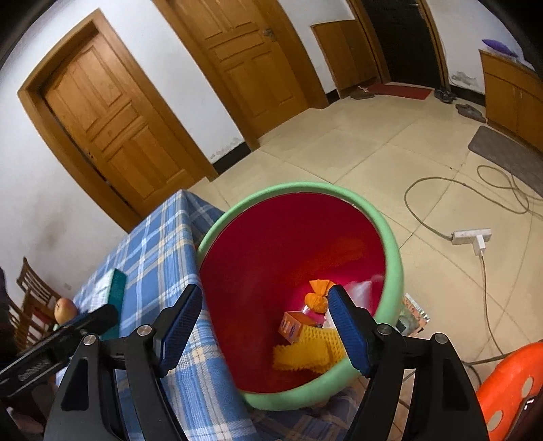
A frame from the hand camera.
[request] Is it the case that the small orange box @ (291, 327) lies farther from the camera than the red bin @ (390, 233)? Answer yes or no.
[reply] Yes
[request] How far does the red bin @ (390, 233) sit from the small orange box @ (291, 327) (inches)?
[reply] 10.2 in
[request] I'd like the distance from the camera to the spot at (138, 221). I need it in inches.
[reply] 69.4 in
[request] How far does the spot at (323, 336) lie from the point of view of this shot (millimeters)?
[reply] 296 mm
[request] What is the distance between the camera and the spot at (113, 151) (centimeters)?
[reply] 140.5 cm
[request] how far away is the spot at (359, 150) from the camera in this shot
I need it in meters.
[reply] 1.121 m
